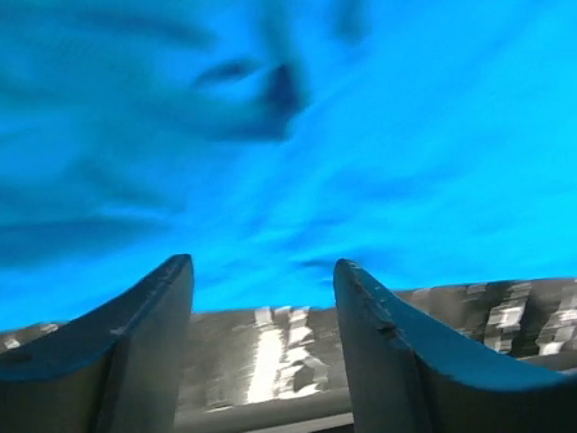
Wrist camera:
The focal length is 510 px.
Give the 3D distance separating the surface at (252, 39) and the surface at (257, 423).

0.200 m

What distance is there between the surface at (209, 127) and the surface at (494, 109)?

The distance is about 0.142 m.

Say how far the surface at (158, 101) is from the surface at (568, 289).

It comes to 0.307 m.

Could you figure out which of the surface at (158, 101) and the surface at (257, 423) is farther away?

The surface at (257, 423) is the farther one.

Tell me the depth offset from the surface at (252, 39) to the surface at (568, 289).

Approximately 0.169 m.

